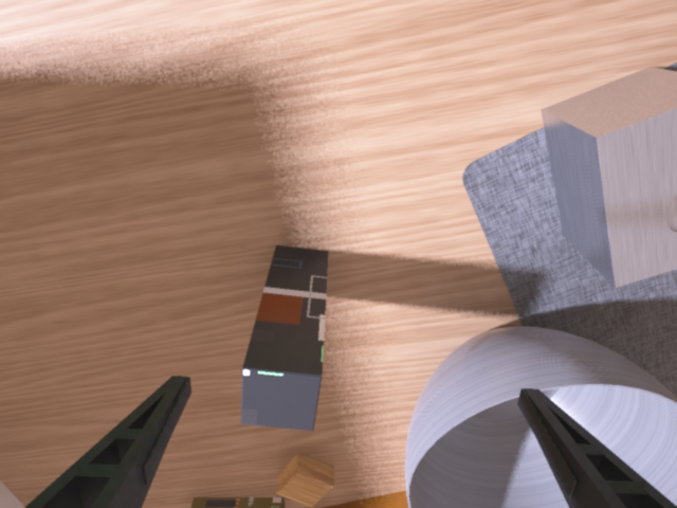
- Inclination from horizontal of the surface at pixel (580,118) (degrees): 90
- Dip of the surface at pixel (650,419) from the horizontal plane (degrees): 71
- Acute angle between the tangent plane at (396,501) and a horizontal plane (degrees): 90
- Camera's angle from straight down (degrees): 30
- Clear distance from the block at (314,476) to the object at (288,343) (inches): 9
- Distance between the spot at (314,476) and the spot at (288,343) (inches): 12
